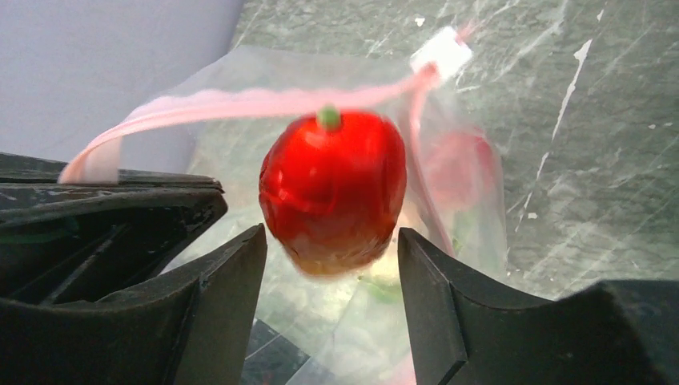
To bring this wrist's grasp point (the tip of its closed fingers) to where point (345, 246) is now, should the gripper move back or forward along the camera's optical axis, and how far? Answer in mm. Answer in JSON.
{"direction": "back", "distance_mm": 24}

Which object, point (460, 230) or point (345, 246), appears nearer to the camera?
point (345, 246)

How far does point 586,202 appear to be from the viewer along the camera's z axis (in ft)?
1.030

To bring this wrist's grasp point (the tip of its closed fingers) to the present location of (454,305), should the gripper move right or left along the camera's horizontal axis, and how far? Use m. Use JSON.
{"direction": "right", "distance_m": 0.029}

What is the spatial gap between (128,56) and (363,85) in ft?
1.113

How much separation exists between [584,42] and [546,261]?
0.212 meters

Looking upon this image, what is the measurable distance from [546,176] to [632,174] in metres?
0.066

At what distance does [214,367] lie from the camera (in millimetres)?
92

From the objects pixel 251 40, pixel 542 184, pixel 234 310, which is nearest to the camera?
pixel 234 310

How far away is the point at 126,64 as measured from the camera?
48.8 cm

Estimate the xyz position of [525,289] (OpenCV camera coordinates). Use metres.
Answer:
(0.171, 0.094, 0.329)

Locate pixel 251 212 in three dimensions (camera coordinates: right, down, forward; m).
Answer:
(-0.138, 0.032, 0.510)

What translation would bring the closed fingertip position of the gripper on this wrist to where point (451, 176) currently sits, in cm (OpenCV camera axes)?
(11.6, -3.3, 21.2)

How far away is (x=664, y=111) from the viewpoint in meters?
0.296

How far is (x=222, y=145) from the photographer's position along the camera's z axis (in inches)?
21.95

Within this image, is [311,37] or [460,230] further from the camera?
[311,37]

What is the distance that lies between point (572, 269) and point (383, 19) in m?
0.355

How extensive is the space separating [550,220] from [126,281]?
13.38 inches

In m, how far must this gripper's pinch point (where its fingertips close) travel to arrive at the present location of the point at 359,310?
0.286

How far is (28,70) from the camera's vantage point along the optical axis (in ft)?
1.335

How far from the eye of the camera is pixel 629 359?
3.4cm

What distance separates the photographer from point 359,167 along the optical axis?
4.31 inches

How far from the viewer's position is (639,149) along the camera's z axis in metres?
0.301

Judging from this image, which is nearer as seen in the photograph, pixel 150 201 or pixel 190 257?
pixel 150 201

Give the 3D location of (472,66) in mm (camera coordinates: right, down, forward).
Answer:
(140, -137, 381)

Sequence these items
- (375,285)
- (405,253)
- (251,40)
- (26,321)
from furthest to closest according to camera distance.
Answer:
(251,40)
(375,285)
(405,253)
(26,321)

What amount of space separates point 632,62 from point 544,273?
0.680 ft
